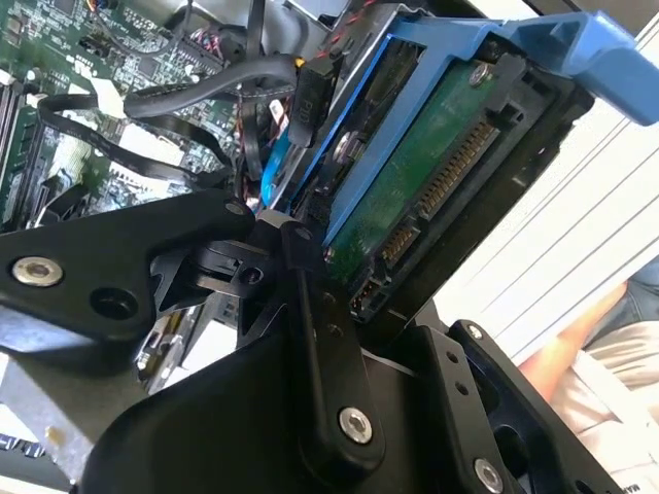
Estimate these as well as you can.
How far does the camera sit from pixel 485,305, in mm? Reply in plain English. 425 mm.
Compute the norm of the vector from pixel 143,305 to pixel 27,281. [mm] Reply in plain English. That's roughly 17 mm.
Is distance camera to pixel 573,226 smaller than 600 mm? yes
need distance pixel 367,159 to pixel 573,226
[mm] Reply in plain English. Around 328 mm, point to point.
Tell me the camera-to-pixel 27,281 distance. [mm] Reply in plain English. It's roughly 62 mm from the lens.
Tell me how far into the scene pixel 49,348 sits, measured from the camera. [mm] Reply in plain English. Pixel 49,348 sits about 61 mm away.
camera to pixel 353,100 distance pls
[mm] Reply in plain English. About 163 mm from the camera.
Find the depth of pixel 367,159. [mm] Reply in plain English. The camera is 130 mm from pixel 367,159.
